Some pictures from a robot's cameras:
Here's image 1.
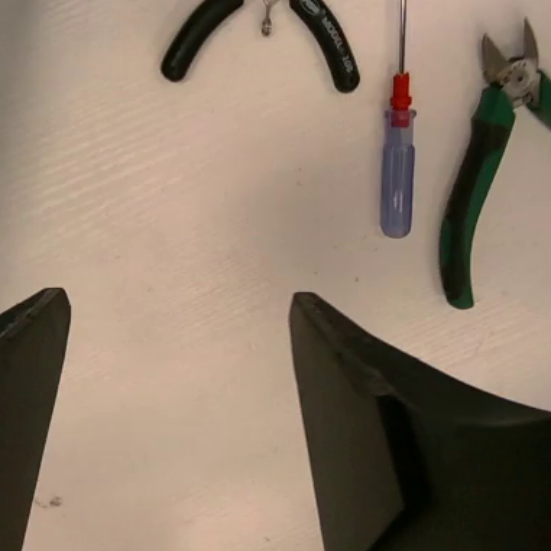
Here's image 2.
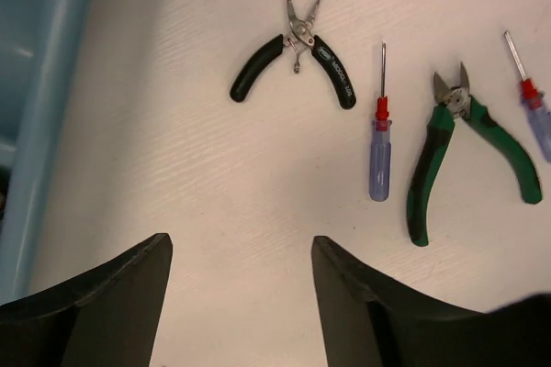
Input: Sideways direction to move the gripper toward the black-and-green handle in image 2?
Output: right
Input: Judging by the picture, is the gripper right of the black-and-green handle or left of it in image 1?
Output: left
